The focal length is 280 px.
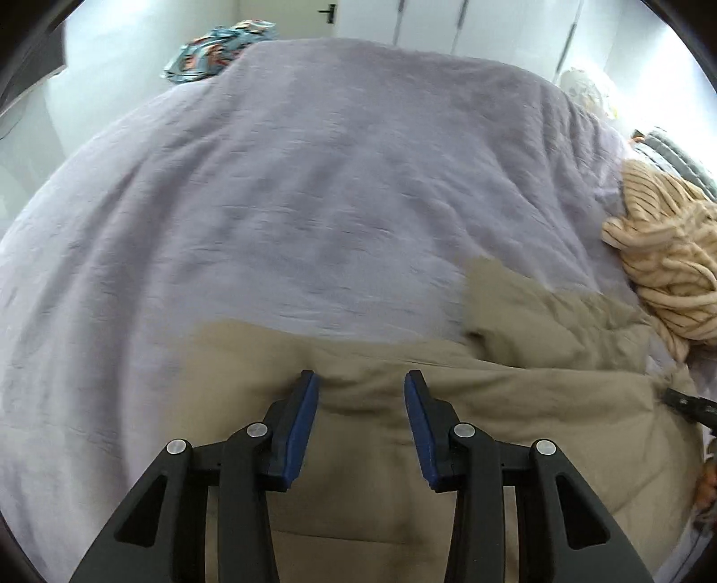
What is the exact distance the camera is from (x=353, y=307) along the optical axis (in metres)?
0.199

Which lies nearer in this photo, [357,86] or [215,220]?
[215,220]

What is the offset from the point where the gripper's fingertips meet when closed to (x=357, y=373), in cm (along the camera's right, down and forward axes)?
(-0.1, 0.4, 2.0)

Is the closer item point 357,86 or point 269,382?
point 269,382

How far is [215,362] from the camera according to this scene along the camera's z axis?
133 mm

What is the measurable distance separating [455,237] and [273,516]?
27.6 centimetres

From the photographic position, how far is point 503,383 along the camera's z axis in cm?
13.2

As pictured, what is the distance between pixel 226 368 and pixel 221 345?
18mm

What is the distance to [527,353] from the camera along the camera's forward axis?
15.1 centimetres

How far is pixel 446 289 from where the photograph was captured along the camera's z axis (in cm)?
22.5

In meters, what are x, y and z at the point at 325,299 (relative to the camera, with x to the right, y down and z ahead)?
(-0.025, -0.004, 0.199)

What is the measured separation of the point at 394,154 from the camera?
338mm

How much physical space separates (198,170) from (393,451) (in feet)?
1.152

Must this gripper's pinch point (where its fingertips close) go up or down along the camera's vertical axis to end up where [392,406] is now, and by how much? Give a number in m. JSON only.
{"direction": "down", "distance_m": 0.024}

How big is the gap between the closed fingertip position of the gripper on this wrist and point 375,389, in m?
0.025

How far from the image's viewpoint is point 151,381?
0.468 ft

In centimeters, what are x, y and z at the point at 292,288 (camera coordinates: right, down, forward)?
(-5.0, -1.2, 19.9)

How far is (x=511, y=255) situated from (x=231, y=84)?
62.2 centimetres

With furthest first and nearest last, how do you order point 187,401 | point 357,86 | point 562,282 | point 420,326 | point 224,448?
point 357,86 → point 562,282 → point 420,326 → point 187,401 → point 224,448

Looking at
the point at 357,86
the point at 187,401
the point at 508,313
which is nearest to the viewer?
the point at 187,401

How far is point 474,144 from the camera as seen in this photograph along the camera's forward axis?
16.39 inches

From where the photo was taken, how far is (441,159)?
363 millimetres

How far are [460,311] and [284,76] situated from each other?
0.609 metres

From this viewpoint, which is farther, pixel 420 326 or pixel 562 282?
pixel 562 282

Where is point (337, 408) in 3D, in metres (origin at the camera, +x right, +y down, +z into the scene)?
(-0.013, 0.057, 0.143)

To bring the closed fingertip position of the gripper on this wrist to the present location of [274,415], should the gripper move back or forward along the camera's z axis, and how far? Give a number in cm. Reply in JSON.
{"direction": "back", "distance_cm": 4.8}

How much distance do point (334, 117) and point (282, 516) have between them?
0.495 meters
